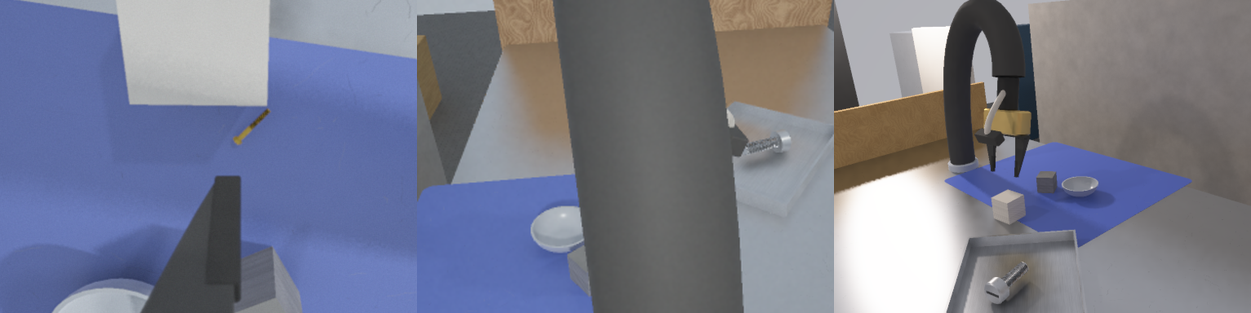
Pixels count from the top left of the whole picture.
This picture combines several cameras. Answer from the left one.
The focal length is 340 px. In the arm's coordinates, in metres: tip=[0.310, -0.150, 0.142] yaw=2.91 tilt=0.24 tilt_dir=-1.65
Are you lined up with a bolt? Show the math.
Bolt: pixel (251, 127)
Where the gripper would land: (314, 116)
Error right in the picture ~ -0.034 m
Error up in the picture ~ -0.006 m
Picture right, in the arm's axes = (cos(yaw), sin(yaw)) = (cos(2.91), sin(2.91)) = (-0.973, 0.230)
Picture up, in the arm's axes = (-sin(yaw), cos(yaw)) = (-0.230, -0.973)
Move = error right * picture right + error up * picture up = -0.034 * (-0.973, 0.230) + (-0.006) * (-0.230, -0.973) = (0.034, -0.002) m
Target = tip + move = (0.310, -0.150) + (0.034, -0.002) = (0.344, -0.152) m
Distance to move = sqrt(0.034**2 + (-0.002)**2) = 0.034 m
Lined up (within 0.02 m)? 0.034 >= 0.02, so no
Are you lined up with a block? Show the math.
Block: pixel (194, 22)
Where the gripper would land: (314, 116)
Error right in the picture ~ -0.052 m
Error up in the picture ~ 0.047 m
Picture right, in the arm's axes = (cos(yaw), sin(yaw)) = (cos(2.91), sin(2.91)) = (-0.973, 0.230)
Picture up, in the arm's axes = (-sin(yaw), cos(yaw)) = (-0.230, -0.973)
Move = error right * picture right + error up * picture up = -0.052 * (-0.973, 0.230) + 0.047 * (-0.230, -0.973) = (0.040, -0.058) m
Target = tip + move = (0.310, -0.150) + (0.040, -0.058) = (0.350, -0.208) m
Distance to move = sqrt(0.040**2 + (-0.058)**2) = 0.070 m
Lined up (within 0.02 m)? 0.070 >= 0.02, so no
